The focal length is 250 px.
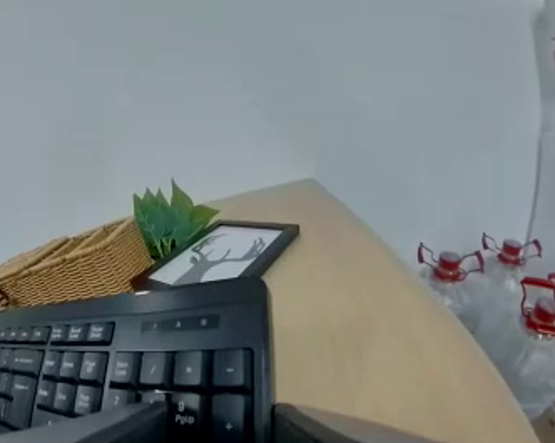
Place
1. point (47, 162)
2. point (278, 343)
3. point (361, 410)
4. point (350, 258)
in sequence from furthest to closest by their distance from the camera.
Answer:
point (47, 162) → point (350, 258) → point (278, 343) → point (361, 410)

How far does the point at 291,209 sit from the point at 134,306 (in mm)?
410

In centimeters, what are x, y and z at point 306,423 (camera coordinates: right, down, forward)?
(1.4, 7.0, 7.4)

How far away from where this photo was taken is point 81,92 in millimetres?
584

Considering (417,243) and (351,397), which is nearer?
(351,397)

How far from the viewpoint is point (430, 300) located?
0.692 feet

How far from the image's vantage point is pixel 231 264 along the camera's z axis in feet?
0.983

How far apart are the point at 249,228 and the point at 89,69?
0.680 metres

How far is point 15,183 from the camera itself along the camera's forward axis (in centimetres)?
62.5

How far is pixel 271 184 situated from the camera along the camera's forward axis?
2.408 ft

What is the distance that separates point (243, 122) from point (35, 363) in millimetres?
678

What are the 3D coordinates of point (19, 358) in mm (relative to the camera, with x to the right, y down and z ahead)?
(-148, 74, 83)

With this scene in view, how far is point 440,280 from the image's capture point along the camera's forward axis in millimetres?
665

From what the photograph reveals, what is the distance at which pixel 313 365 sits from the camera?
164 millimetres

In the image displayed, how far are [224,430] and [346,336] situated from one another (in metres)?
0.131

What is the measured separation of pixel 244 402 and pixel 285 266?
21.7cm

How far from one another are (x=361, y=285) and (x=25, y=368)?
0.278 m

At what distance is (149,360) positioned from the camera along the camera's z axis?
9.0 cm

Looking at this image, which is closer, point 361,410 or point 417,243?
point 361,410

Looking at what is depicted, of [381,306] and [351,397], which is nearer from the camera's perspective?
[351,397]

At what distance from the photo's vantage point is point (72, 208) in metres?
0.685

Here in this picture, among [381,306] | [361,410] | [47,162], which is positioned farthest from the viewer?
[47,162]

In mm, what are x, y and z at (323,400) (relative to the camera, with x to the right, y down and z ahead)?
(34, 109, 136)
